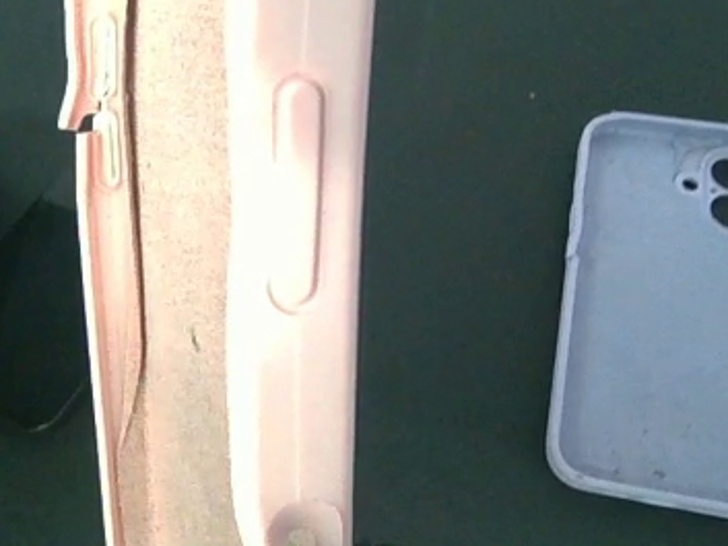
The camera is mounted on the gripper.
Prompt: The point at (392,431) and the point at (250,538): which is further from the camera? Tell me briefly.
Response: That would be the point at (392,431).

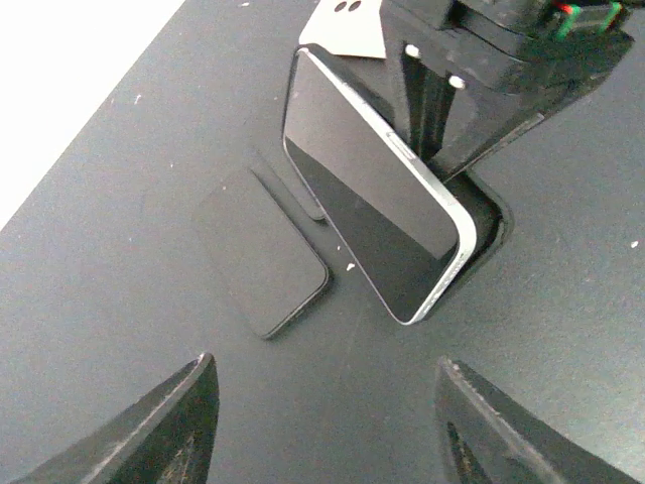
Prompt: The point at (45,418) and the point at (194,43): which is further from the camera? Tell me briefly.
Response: That would be the point at (194,43).

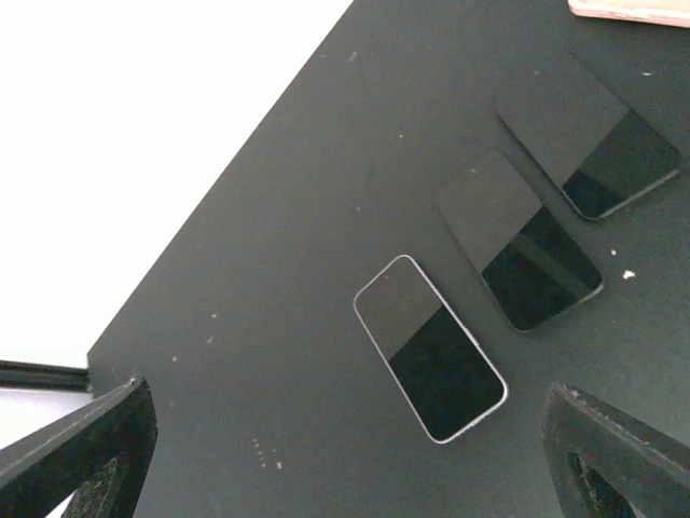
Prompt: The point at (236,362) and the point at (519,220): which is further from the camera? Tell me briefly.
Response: That would be the point at (236,362).

